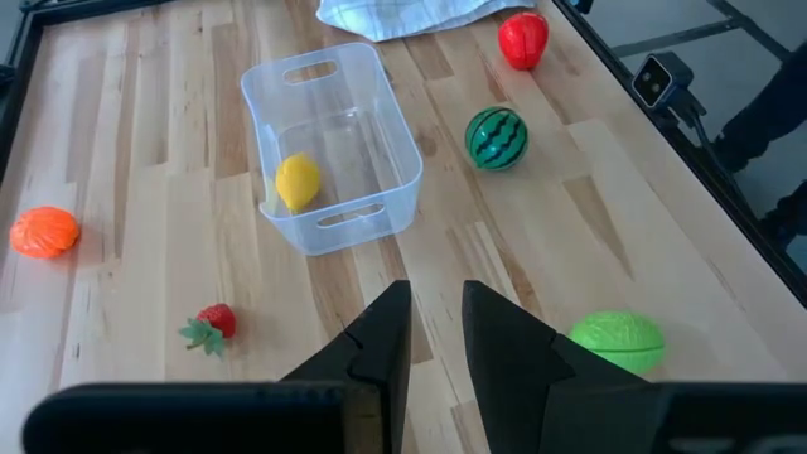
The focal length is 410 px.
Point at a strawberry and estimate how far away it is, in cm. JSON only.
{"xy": [211, 328], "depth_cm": 33.1}
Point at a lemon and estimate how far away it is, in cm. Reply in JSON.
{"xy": [295, 178], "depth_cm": 39.4}
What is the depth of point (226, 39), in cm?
56.9
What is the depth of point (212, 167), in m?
0.455
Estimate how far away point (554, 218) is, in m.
0.401
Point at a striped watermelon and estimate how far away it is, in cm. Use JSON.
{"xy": [497, 130], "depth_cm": 39.4}
